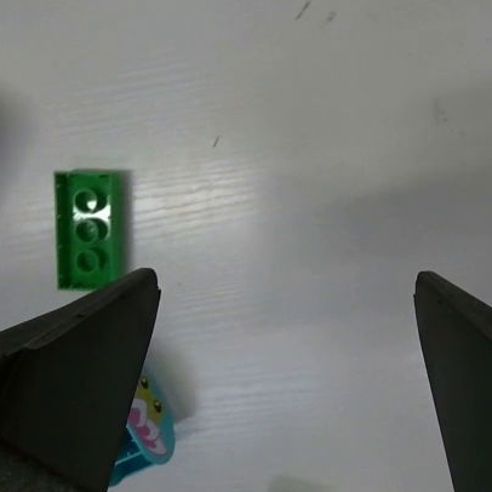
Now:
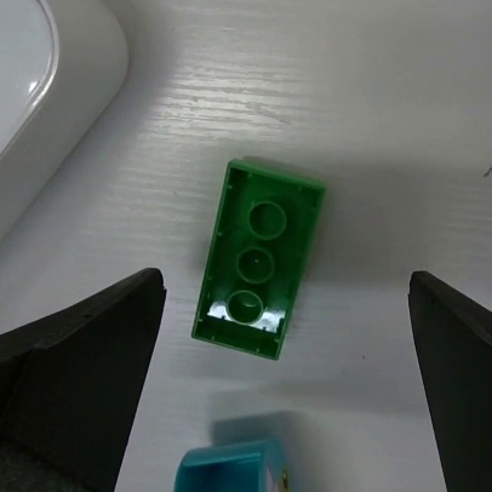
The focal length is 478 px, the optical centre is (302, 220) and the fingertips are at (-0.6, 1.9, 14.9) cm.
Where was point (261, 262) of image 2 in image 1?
[91, 229]
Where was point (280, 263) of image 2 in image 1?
[103, 228]
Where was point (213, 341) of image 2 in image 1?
[71, 288]
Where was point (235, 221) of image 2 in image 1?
[69, 209]
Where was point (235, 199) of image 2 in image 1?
[66, 195]
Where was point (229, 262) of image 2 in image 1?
[72, 235]
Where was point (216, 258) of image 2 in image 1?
[62, 234]
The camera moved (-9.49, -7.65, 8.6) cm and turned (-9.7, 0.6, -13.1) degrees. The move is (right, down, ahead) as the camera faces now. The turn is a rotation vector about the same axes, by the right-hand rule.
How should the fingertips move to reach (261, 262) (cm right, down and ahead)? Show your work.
Same point in image 1: (91, 229)
Lens distortion: small
With the camera's turn undone = (91, 229) rotated by (9.7, -0.6, 13.1) degrees = (94, 98)
Parallax in x = 94 - 261 = -167 px
Pixels from centre = 94 - 302 = -208 px
Depth = (focal length * move right - pixels from centre * move ahead) / parallax = (478 * (-9.49) - (-208) * 8.6) / (-167) = (-4536.22 - (-1788.8)) / (-167) = -2747.42 / (-167) = 16.5 cm
Right of the camera = (x - centre x) * depth / focal length = (261 - 302) * 16.5 / 478 = -1.4 cm
Down from the camera = (y - centre y) * depth / focal length = (262 - 220) * 16.5 / 478 = 1.4 cm
From the fingertips = (right, down, depth) - fingertips = (-1.4, 1.4, 16.5) - (-0.6, 1.9, 14.9) = (-0.8, -0.5, 1.6) cm
Between the fingers? maybe
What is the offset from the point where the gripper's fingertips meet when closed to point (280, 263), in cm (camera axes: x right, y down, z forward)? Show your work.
Same point in image 1: (103, 228)
Lens distortion: small
With the camera's turn undone = (103, 228) rotated by (9.7, -0.6, 13.1) degrees = (106, 100)
Parallax in x = 106 - 280 = -174 px
Pixels from centre = 106 - 302 = -196 px
Depth = (focal length * move right - pixels from centre * move ahead) / parallax = (478 * (-9.49) - (-196) * 8.6) / (-174) = (-4536.22 - (-1685.6)) / (-174) = -2850.62 / (-174) = 16.4 cm
Right of the camera = (x - centre x) * depth / focal length = (280 - 302) * 16.4 / 478 = -0.8 cm
Down from the camera = (y - centre y) * depth / focal length = (263 - 220) * 16.4 / 478 = 1.5 cm
From the fingertips = (right, down, depth) - fingertips = (-0.8, 1.5, 16.4) - (-0.6, 1.9, 14.9) = (-0.2, -0.4, 1.5) cm
Between the fingers? maybe
